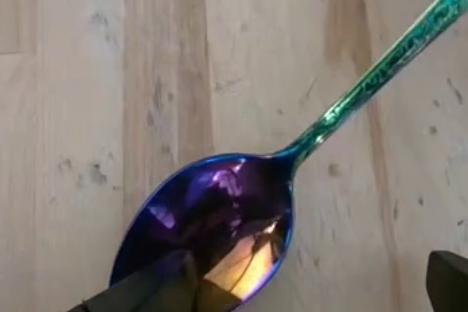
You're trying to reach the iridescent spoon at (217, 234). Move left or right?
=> left
